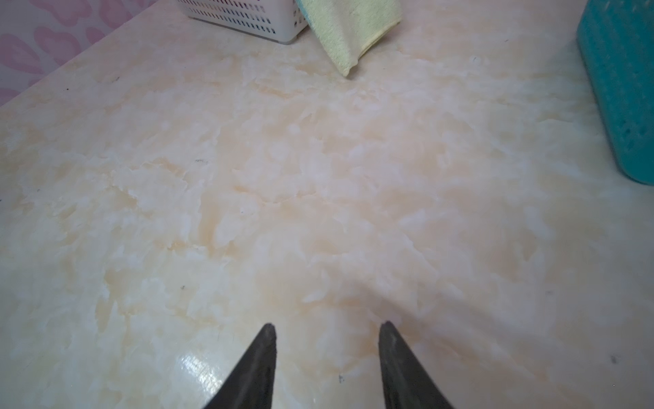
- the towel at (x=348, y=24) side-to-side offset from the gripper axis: Right by 3.1cm
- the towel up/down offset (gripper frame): Up by 14.1cm
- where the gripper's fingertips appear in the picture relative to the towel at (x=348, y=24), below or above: Below
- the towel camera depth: 26.1cm
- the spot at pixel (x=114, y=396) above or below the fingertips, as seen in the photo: Below
